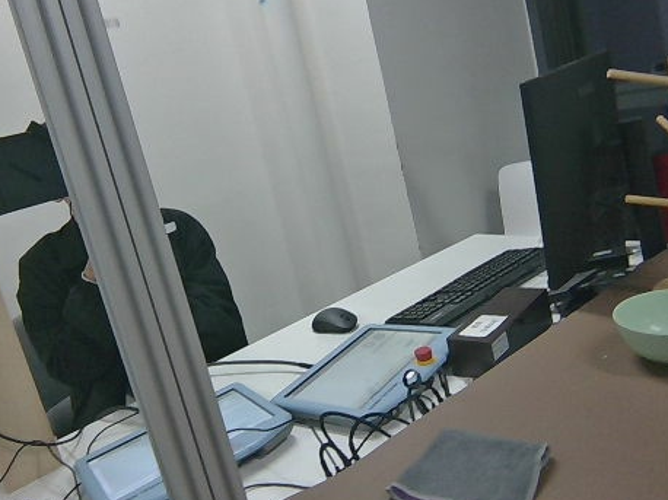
Input: Estimate the distance from the camera to pixel column 279, row 121. Answer in metres.
Output: 2.726
Input: Estimate the distance from the camera to pixel column 3, row 182. Answer in metres.
Output: 1.054
Input: Estimate the distance from the camera to pixel column 553, row 287. Answer in metres.
Output: 1.026
Input: Estimate the distance from the camera to pixel column 133, row 483. Answer in metres.
Output: 0.983
Input: Estimate the distance from the camera to pixel column 184, row 73. Answer in metres.
Output: 2.537
